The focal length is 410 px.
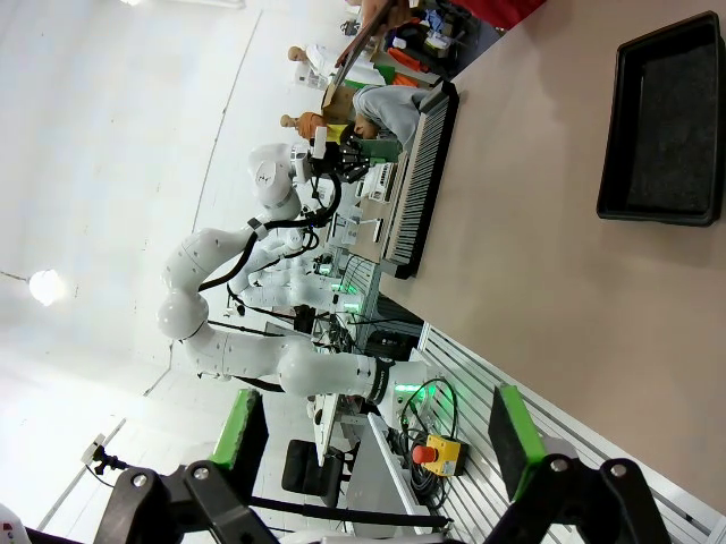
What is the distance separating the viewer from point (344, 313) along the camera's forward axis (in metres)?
2.162

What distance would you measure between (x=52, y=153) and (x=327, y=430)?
17.470ft

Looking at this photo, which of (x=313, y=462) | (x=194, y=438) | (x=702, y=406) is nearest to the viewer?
(x=702, y=406)

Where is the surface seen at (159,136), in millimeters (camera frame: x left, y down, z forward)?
(2734, -1938, 4708)

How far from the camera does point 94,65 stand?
422.8 cm

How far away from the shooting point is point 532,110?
0.537m

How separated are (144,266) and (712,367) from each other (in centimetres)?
576.2

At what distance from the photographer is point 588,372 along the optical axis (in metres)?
0.338

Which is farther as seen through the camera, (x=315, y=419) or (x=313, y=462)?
(x=313, y=462)

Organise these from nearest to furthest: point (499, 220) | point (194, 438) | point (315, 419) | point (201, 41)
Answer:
point (499, 220)
point (315, 419)
point (194, 438)
point (201, 41)

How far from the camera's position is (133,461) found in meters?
2.956

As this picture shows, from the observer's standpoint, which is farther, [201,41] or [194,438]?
[201,41]

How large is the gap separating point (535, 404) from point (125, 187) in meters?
5.587

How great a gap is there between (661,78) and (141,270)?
574.8 centimetres

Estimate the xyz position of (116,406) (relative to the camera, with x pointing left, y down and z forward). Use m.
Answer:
(2.721, 1.353, 3.743)

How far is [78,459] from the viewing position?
8.524 ft

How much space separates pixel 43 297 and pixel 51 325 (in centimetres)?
260.8

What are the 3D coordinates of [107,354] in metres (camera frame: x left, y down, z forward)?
(3.613, 1.003, 4.866)

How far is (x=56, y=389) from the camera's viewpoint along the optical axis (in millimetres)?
3445

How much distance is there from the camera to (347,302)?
2.247m

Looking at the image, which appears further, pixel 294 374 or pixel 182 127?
pixel 182 127

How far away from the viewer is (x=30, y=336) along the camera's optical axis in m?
4.268

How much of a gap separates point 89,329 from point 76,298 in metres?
0.474
